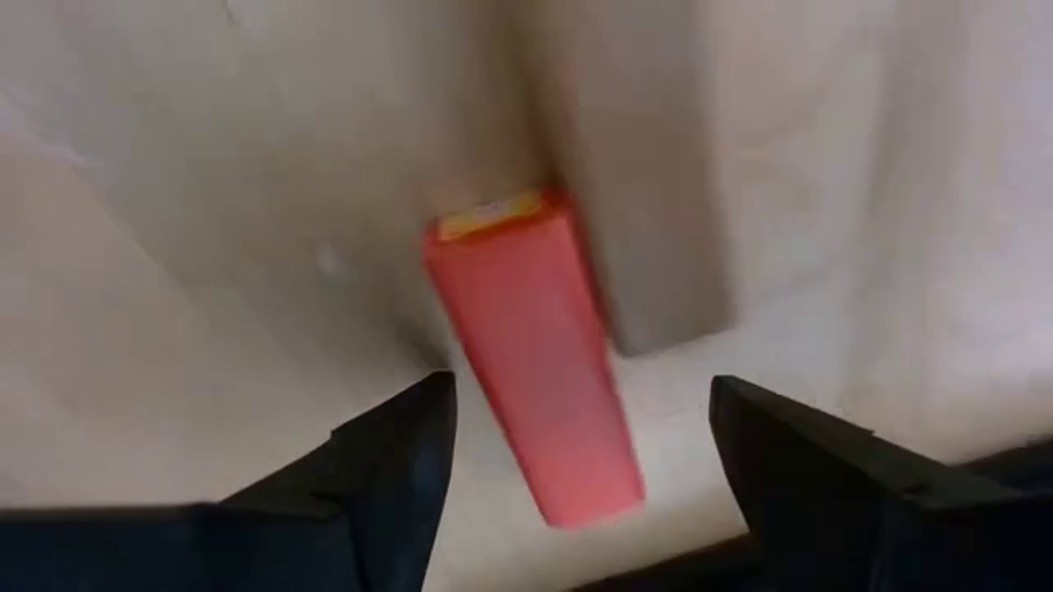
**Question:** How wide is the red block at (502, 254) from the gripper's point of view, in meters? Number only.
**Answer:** 0.024

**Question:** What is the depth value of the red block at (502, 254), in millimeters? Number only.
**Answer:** 86

